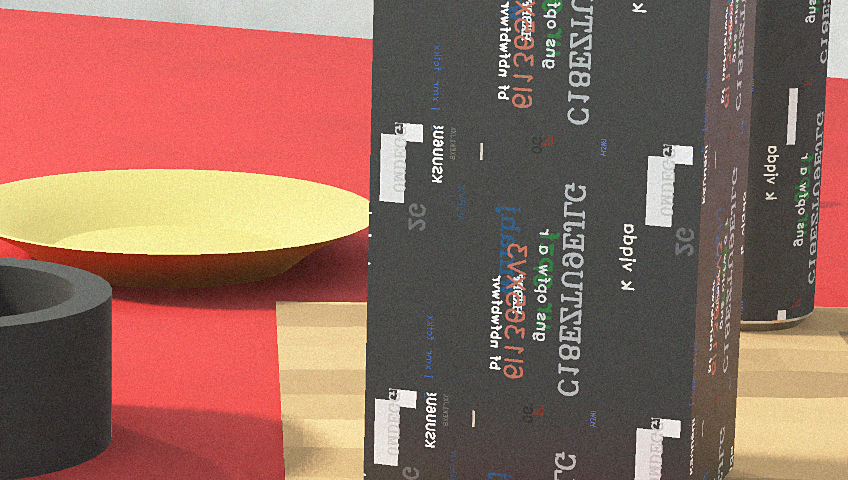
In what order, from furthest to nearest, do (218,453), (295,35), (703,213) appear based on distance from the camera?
(295,35) → (218,453) → (703,213)

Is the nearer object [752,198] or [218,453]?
[218,453]

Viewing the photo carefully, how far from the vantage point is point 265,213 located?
1211 millimetres

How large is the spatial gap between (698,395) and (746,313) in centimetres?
23.1

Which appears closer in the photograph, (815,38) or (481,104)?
(481,104)

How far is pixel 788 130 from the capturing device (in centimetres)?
104.5

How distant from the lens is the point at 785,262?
1056 mm

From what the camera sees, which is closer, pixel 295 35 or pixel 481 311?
pixel 481 311

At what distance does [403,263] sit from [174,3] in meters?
4.184

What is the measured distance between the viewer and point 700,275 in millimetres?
818

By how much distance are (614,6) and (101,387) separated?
0.208m

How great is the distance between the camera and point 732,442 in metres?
0.885

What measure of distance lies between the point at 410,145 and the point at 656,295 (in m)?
0.084

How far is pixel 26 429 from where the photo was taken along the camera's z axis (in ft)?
2.843

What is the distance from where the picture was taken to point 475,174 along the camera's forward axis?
0.829 m

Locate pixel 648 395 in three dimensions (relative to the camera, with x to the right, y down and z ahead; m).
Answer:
(0.064, 0.045, 0.826)

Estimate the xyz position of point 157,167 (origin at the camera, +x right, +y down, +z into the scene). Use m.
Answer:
(-0.126, -0.034, 1.357)

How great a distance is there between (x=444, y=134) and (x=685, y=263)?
0.079 metres

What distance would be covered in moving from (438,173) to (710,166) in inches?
3.10

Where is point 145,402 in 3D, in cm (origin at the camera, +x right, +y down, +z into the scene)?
(-9.3, 5.4, 95.6)

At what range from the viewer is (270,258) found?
1.108 meters

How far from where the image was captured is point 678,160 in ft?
2.655

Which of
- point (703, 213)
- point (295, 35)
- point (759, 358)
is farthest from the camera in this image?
point (295, 35)
